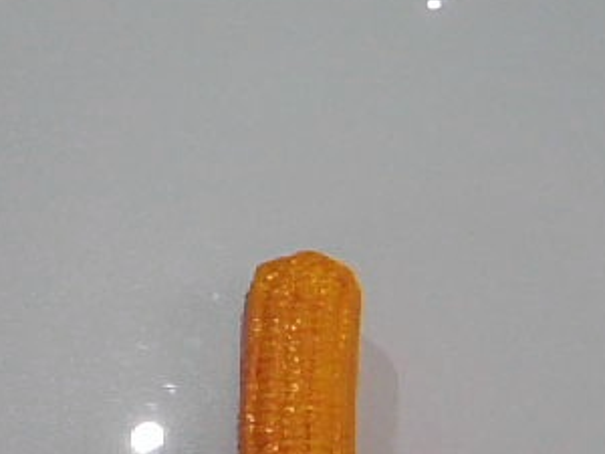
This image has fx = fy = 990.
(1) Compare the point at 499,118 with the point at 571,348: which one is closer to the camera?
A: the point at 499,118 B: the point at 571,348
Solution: B
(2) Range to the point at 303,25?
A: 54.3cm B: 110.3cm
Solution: A
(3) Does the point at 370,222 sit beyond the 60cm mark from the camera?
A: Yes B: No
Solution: B
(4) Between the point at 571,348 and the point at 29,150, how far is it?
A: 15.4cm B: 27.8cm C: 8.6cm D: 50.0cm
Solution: B
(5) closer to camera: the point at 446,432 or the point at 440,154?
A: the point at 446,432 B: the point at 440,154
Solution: A
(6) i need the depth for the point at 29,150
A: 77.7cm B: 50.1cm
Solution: B
